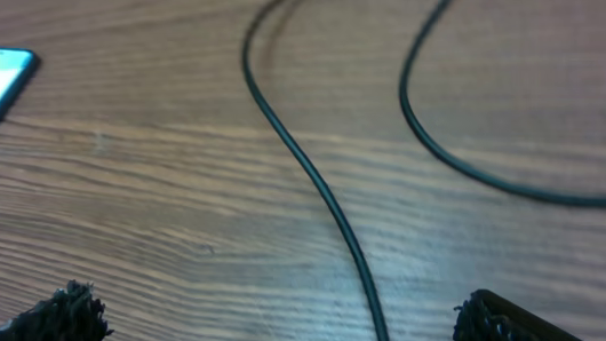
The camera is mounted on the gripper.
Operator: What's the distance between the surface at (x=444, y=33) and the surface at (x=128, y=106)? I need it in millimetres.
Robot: 211 millimetres
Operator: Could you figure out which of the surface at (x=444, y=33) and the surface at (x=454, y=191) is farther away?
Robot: The surface at (x=444, y=33)
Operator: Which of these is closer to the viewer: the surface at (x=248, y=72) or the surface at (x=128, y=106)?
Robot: The surface at (x=248, y=72)
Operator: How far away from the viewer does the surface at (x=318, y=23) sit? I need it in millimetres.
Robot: 254 millimetres
